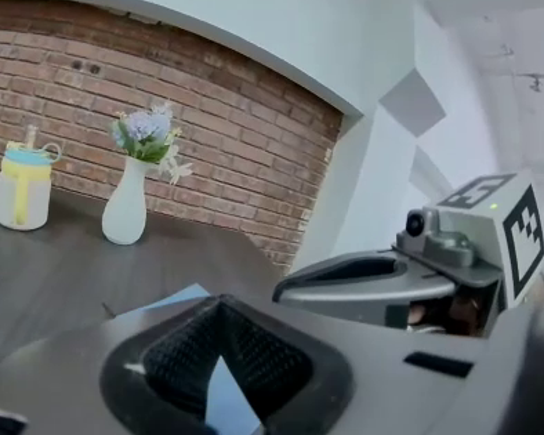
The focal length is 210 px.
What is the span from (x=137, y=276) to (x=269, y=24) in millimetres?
868

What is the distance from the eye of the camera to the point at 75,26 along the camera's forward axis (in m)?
0.326

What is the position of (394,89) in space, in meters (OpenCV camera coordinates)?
(0.546, -0.517, 0.769)

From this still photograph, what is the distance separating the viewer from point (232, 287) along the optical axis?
446 mm

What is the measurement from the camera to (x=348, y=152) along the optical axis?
941 mm

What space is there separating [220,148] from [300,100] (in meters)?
0.428

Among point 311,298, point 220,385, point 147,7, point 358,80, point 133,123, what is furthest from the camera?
point 358,80

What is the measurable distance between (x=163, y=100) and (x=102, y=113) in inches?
8.74

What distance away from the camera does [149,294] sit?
0.993ft

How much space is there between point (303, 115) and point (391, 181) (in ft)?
1.735

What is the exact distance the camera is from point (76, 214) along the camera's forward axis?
0.402 m

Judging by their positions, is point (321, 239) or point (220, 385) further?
point (321, 239)

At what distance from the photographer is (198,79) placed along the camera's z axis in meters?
0.620

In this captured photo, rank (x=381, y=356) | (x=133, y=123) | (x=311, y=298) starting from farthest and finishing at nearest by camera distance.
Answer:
(x=133, y=123) → (x=311, y=298) → (x=381, y=356)

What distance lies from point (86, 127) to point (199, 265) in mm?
609

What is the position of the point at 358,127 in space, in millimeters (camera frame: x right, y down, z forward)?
(408, -396, 907)

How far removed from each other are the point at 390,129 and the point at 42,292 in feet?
4.080

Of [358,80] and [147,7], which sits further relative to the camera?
[358,80]

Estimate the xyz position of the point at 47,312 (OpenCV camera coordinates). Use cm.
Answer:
(-27.1, 13.5, 15.7)

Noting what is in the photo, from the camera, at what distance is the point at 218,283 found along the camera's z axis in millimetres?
437

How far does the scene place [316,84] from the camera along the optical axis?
745 mm

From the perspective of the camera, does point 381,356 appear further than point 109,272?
No

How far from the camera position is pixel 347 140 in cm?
95.6
